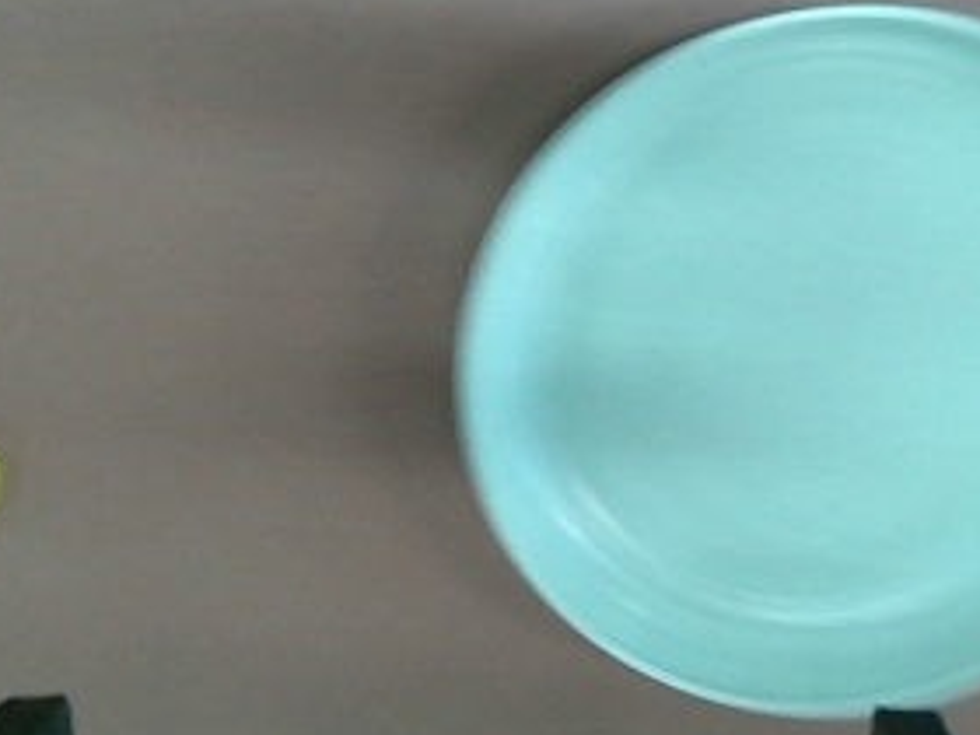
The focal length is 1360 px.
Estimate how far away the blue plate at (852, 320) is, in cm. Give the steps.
Physical size ~ 19.6 cm
Edge pixels: (847, 8), (847, 712)
Size in pixels = 712 - 8 = 704 px
Distance = focal length * physical size / size in pixels = 1360 * 19.6 / 704 = 37.9 cm
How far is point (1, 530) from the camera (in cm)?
39.6
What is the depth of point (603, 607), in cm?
38.0
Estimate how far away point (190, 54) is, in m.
0.36
